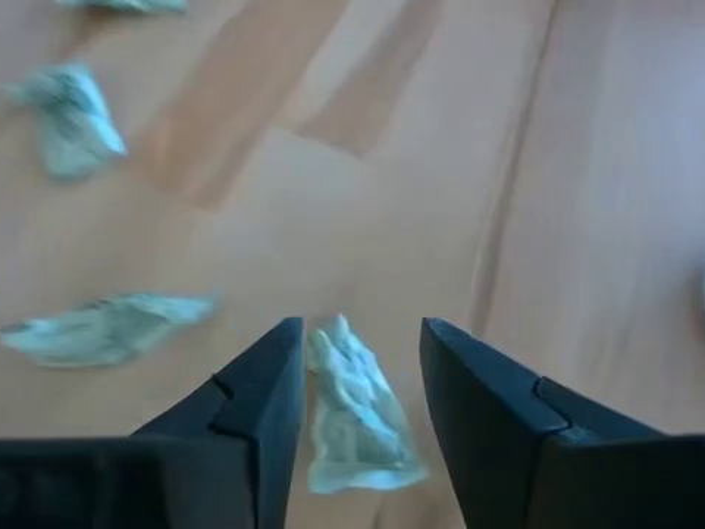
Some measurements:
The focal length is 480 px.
Relative to the camera, pixel (152, 105) sits at a depth of 18.5 centimeters.
The depth of pixel (43, 160) is 16.6 centimeters.
Of pixel (407, 96) and pixel (356, 191), the one in front from the camera's view is pixel (356, 191).
Between pixel (204, 412) and pixel (285, 278), the one that lies farther from the camera is pixel (285, 278).
Pixel (241, 71) lies at roughly 20.2 centimeters from the camera.
A straight line from pixel (285, 278) to pixel (152, 105) would be 9.1 centimeters long.
